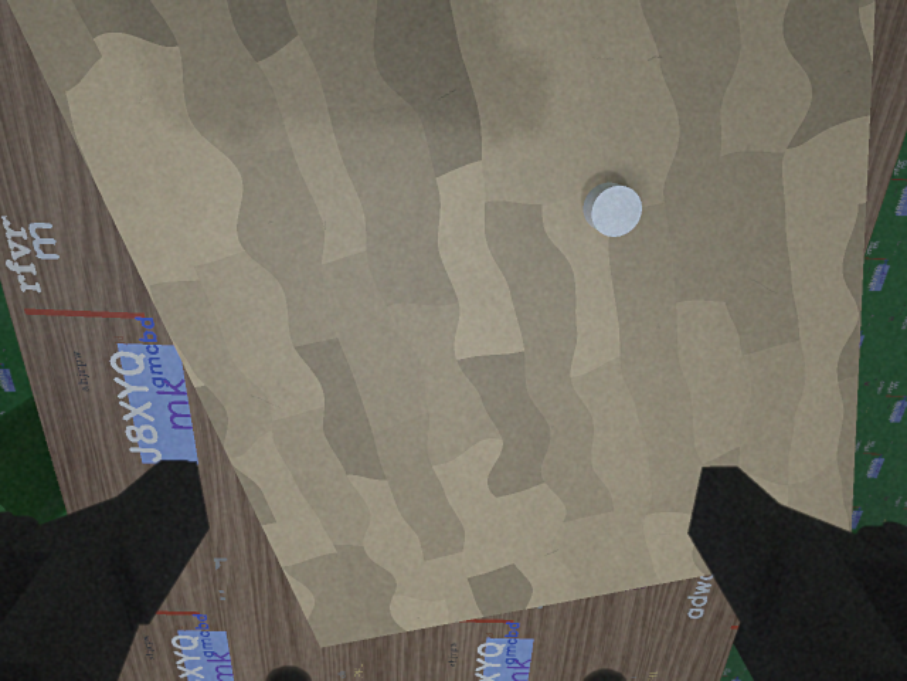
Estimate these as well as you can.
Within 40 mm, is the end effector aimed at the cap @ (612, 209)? No.
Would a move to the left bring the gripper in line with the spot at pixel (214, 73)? Yes.
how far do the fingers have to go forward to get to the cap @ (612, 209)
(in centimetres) 19.5 cm from the fingertips.
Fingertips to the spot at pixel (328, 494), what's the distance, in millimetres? Roughly 286 mm.
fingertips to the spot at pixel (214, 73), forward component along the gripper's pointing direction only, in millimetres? Around 212 mm to go.
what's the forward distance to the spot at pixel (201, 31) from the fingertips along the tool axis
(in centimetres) 21.2 cm in the pointing direction.
